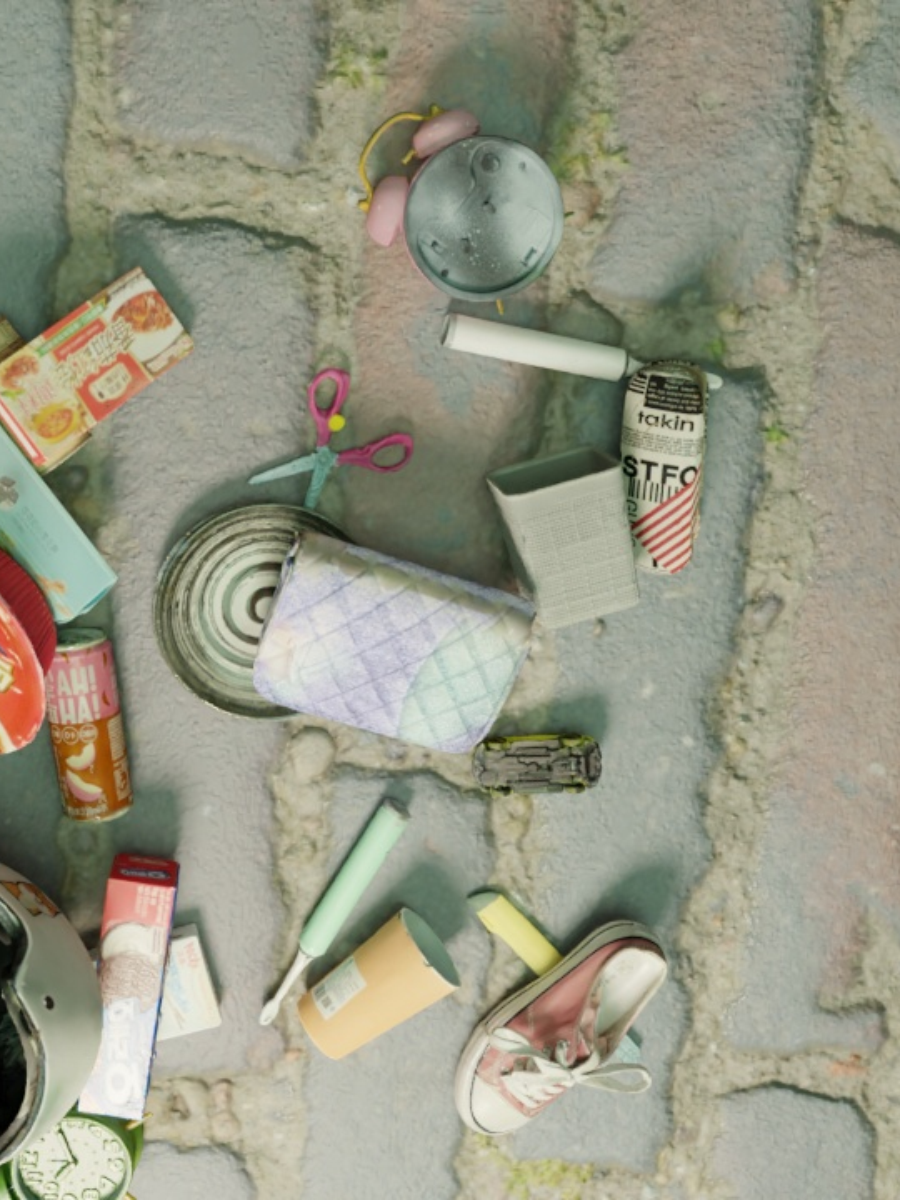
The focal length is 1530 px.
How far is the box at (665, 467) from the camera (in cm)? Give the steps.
Edge pixels: (671, 360), (653, 572)
Physical span across the line of sight ≈ 16.5 cm
Span in pixels = √((671 − 653)² + (572 − 360)²) = 213 px
Distance from the camera = focal length × physical span ÷ span in pixels = 1530 × 16.5 ÷ 213 = 118.5 cm
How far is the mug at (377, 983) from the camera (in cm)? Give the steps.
Edge pixels: (305, 1031), (441, 941)
Physical span across the line of sight ≈ 13.5 cm
Span in pixels = √((441 − 305)² + (1031 − 941)²) = 163 px
Distance from the camera = focal length × physical span ÷ span in pixels = 1530 × 13.5 ÷ 163 = 126.7 cm
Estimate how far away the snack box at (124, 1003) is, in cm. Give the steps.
Edge pixels: (146, 856), (108, 1118)
Physical span across the line of sight ≈ 21.2 cm
Span in pixels = √((146 − 108)² + (1118 − 856)²) = 265 px
Distance from the camera = focal length × physical span ÷ span in pixels = 1530 × 21.2 ÷ 265 = 122.4 cm
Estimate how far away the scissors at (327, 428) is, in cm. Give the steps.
Edge pixels: (332, 367), (258, 485)
Physical span across the line of sight ≈ 10.8 cm
Span in pixels = √((332 − 258)² + (485 − 367)²) = 139 px
Distance from the camera = focal length × physical span ÷ span in pixels = 1530 × 10.8 ÷ 139 = 118.9 cm
